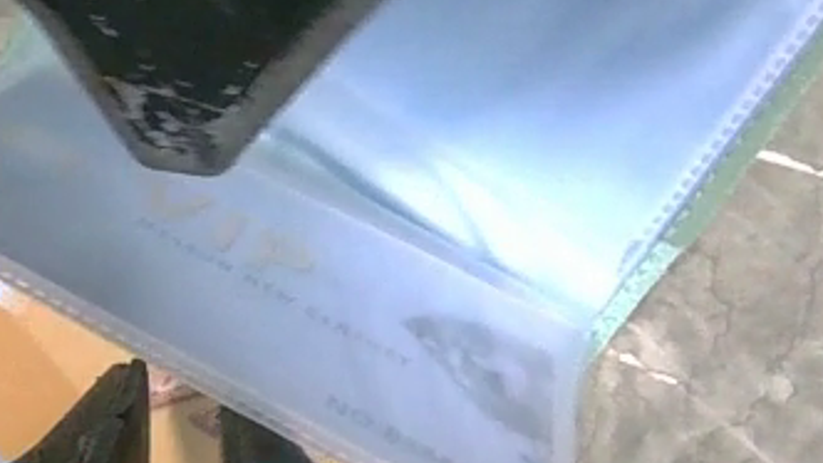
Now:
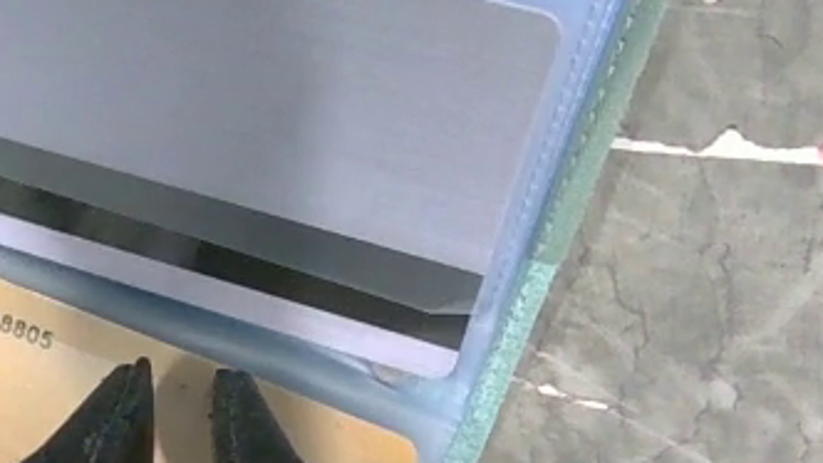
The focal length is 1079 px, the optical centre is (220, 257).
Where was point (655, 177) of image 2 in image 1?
[775, 186]
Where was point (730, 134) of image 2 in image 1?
out of view
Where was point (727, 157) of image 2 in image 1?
out of view
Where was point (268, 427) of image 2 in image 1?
on the gripper
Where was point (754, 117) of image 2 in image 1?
out of view
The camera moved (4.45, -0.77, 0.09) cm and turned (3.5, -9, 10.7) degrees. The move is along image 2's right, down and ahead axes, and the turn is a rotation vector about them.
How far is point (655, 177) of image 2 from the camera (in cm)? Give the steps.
Match in image 1: (775, 186)
Lens distortion: small
Without the rotation = (775, 186) rotated by (-3.5, 9, -10.7) degrees = (986, 120)
Shift in x = 986 - 655 = 331 px
Pixels from centre = 986 - 220 = 766 px
Depth = (focal length * move right - pixels from centre * move ahead) / shift = (1079 * 4.45 - 766 * 0.09) / 331 = (4801.55 - 68.94) / 331 = 4732.61 / 331 = 14.3 cm
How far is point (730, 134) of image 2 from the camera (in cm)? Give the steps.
Match in image 1: out of view, so can't triangulate
Estimated depth: about 13.8 cm
